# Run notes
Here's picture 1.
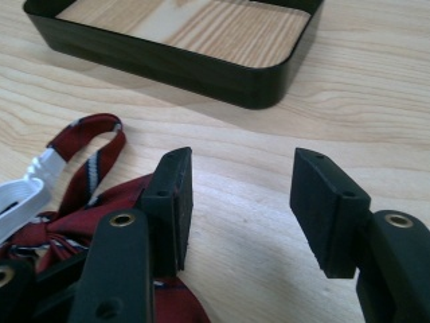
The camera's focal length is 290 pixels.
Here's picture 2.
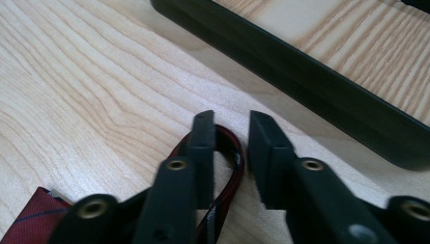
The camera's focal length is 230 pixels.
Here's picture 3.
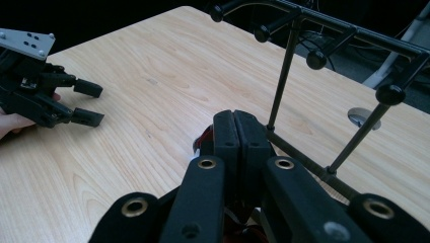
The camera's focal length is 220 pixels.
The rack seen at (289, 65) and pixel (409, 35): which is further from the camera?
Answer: Pixel (409, 35).
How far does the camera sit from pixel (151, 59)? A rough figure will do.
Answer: 46 cm.
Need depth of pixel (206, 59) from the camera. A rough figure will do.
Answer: 46 cm.
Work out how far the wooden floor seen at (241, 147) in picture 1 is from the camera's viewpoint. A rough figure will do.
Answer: 16 cm.
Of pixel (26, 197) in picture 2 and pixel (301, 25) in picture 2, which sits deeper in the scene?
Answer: Pixel (301, 25) in picture 2.
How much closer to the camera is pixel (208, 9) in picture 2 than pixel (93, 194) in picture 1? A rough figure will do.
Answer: 3 cm.
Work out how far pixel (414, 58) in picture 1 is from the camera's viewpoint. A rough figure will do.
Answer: 19 cm.
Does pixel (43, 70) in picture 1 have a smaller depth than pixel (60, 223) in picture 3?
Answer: Yes.
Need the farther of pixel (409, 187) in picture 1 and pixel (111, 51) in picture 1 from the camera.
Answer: Pixel (111, 51) in picture 1.
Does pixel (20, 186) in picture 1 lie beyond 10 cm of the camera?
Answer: Yes.
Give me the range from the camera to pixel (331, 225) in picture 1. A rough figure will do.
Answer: 8 cm.
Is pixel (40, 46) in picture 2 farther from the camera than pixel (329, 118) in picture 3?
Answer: No.
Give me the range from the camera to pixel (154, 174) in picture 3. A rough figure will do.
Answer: 29 cm.
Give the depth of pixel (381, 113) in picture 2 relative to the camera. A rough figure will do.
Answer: 9 cm.
